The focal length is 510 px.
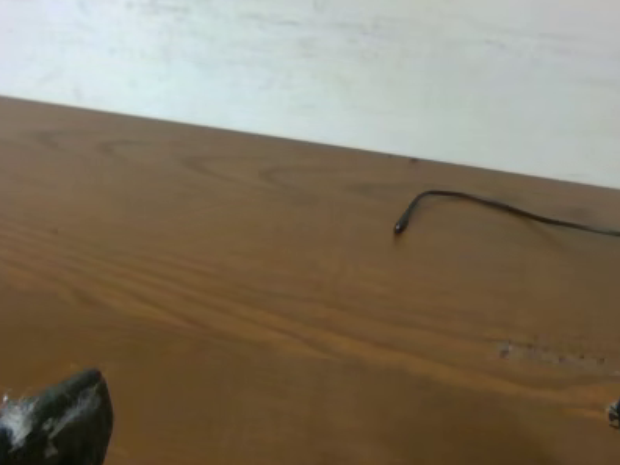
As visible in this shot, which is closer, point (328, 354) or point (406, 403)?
point (406, 403)

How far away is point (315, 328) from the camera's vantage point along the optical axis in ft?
1.174

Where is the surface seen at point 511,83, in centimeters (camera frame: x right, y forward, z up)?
(22.0, 53.7, 16.2)

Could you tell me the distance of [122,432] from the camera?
0.940 feet

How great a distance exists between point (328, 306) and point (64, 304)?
0.188 m

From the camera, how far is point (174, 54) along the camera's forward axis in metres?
0.644

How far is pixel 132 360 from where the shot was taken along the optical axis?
0.331 metres

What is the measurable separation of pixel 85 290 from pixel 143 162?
0.230 m

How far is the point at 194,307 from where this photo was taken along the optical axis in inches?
14.81

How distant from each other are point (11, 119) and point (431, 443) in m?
0.665

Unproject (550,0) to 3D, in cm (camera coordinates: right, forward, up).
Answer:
(24.1, 48.9, 23.2)

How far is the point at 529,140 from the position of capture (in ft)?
1.833

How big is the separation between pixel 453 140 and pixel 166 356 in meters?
0.408

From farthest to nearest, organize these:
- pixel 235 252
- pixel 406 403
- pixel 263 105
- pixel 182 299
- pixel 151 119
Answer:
pixel 151 119
pixel 263 105
pixel 235 252
pixel 182 299
pixel 406 403

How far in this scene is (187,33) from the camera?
0.627 metres

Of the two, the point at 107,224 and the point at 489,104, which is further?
the point at 489,104

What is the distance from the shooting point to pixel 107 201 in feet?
1.663

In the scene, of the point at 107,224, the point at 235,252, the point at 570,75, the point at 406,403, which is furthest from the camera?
the point at 570,75

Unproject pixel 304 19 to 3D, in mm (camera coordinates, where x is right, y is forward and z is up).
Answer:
(-5, 574, 239)

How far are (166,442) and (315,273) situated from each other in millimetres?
175

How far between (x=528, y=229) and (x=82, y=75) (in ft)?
1.960

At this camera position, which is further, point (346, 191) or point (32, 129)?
point (32, 129)

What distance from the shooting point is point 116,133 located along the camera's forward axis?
0.656 metres
